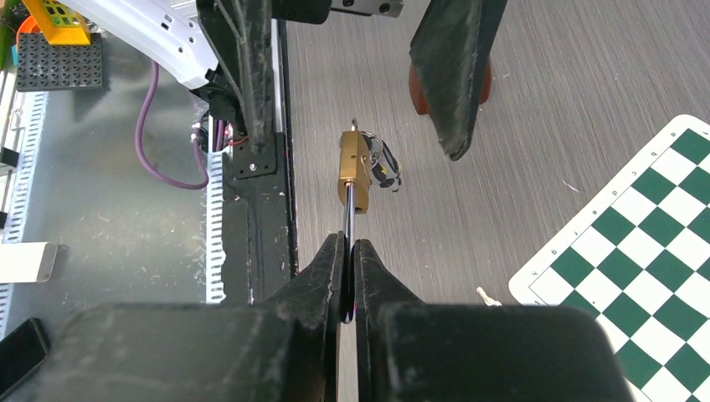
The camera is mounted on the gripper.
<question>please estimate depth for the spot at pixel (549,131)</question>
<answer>19.6 inches.</answer>
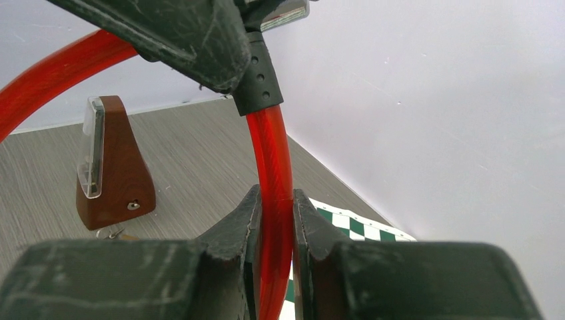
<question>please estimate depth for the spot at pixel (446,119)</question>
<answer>21.4 inches.</answer>
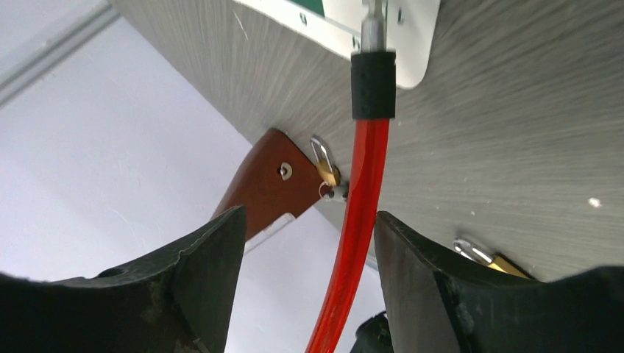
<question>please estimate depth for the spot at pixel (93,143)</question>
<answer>25.7 inches.</answer>
